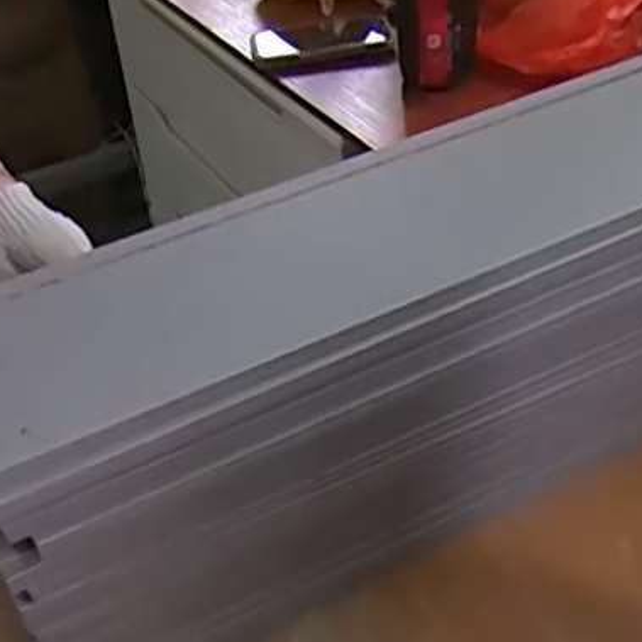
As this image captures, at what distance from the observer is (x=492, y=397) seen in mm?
566

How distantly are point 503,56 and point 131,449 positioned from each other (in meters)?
0.703

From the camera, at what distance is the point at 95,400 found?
0.511 metres

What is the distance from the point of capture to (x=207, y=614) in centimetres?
55.8

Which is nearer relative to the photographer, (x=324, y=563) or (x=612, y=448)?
(x=324, y=563)

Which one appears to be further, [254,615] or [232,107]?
[232,107]

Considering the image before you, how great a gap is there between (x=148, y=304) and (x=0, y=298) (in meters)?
0.075

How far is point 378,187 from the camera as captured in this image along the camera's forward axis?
583 mm

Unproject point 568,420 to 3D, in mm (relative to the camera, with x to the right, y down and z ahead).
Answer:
(153, 62, 614)

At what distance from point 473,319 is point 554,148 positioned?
0.150 meters

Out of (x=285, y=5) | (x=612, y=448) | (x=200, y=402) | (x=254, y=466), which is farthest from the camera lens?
(x=285, y=5)

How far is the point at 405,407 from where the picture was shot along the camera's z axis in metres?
0.534

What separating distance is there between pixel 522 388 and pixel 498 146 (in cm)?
14.6

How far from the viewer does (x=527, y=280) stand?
524mm

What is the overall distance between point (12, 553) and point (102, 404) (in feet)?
0.310

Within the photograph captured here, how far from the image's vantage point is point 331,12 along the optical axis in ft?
3.996

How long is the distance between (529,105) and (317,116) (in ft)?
1.696

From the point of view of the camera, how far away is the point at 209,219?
53.9cm

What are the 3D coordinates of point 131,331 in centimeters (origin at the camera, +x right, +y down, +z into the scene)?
(-10.0, 0.6, 52.2)

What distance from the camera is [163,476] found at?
1.522 ft

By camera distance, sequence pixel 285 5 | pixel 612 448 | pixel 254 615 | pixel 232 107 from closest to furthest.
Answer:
1. pixel 254 615
2. pixel 612 448
3. pixel 285 5
4. pixel 232 107

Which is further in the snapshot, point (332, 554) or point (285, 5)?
point (285, 5)

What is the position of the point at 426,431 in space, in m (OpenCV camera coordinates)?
(0.059, 0.062, 0.556)
